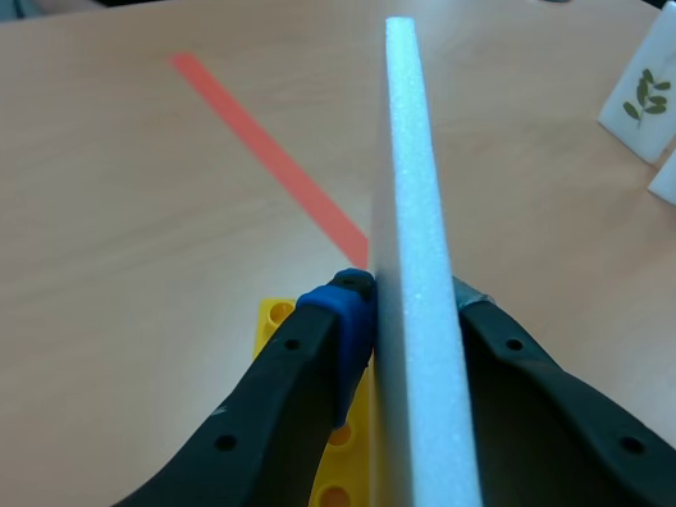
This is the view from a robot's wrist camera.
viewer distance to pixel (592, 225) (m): 0.325
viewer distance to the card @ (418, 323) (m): 0.077
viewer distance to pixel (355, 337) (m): 0.110
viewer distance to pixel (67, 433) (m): 0.201
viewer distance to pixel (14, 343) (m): 0.224
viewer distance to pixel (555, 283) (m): 0.287
